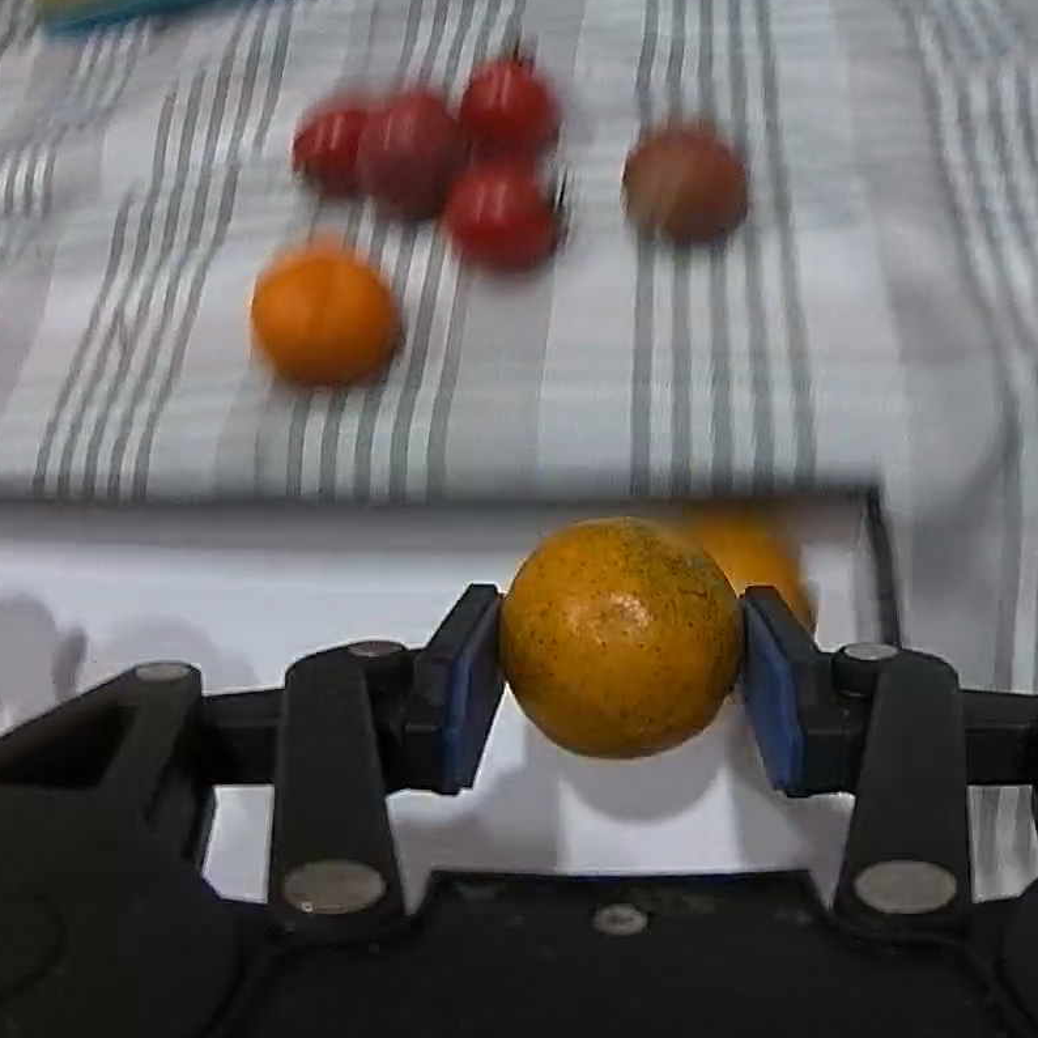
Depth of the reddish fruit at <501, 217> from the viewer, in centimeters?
From where the picture was taken, the reddish fruit at <501, 217> is about 28.8 cm away.
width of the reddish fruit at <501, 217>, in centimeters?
Measured across, the reddish fruit at <501, 217> comes to 3.6 cm.
